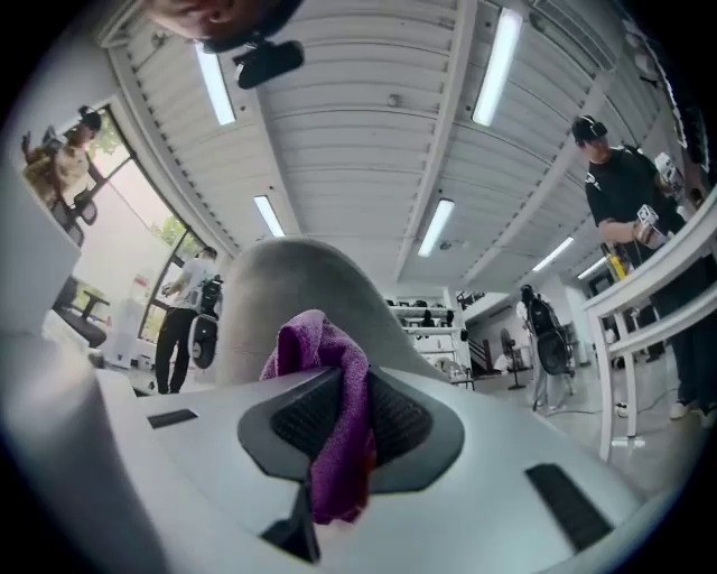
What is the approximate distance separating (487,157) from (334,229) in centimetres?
268.9

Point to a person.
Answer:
(179,325)

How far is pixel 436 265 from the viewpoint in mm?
3850

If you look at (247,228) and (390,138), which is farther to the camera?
(247,228)

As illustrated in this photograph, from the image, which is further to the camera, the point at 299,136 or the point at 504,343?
the point at 504,343

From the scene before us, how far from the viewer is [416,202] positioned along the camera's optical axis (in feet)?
7.76

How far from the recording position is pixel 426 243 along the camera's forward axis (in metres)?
2.69

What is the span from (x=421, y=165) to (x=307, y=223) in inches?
82.72

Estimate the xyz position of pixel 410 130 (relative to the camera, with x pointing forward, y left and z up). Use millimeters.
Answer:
(1519, -626, 1792)

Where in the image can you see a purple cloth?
[322,350]

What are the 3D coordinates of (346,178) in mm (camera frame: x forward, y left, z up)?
(2158, 139, 1491)

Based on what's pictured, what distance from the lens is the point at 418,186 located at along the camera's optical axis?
2179mm

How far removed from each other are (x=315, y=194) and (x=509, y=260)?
4522 mm

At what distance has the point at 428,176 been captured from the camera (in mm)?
1864

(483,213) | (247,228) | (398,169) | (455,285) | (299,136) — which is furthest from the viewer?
(455,285)

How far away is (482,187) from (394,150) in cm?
145.1

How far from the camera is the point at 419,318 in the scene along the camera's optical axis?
3704 millimetres

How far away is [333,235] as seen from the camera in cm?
321.5

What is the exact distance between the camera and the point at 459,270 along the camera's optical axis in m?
3.99
